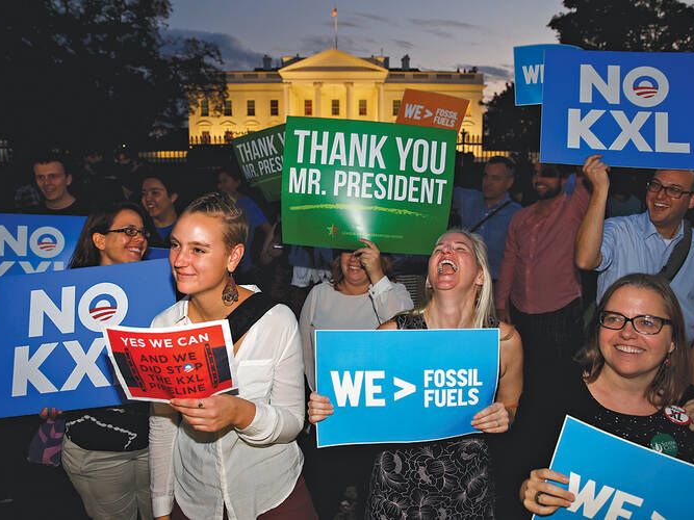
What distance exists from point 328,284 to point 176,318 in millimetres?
1888

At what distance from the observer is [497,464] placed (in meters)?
4.20

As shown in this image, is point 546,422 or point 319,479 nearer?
point 546,422

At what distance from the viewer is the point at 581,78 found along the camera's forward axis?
3393 millimetres

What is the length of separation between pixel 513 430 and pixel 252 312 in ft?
4.65

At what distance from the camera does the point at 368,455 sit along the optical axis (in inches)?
191

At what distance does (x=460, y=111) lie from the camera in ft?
20.1

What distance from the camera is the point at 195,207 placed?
2178mm

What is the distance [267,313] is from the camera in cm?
221

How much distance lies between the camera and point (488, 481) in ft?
8.23

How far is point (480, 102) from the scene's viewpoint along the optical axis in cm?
7280

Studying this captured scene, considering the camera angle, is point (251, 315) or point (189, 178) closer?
point (251, 315)

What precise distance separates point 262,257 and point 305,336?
262 centimetres

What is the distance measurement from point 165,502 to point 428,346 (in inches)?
51.4

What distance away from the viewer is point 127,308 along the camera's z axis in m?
2.75

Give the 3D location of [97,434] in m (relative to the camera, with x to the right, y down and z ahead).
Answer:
(-1.25, 0.87, 2.66)

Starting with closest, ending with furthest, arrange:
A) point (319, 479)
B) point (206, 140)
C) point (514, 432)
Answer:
point (514, 432)
point (319, 479)
point (206, 140)

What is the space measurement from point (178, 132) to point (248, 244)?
28.2 metres

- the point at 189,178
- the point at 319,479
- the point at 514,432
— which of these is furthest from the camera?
the point at 189,178

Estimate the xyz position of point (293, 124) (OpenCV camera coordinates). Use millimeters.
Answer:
(-363, -928, 3639)

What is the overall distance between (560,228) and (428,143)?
6.09ft

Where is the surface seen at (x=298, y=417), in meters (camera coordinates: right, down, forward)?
(-0.21, 0.66, 2.24)
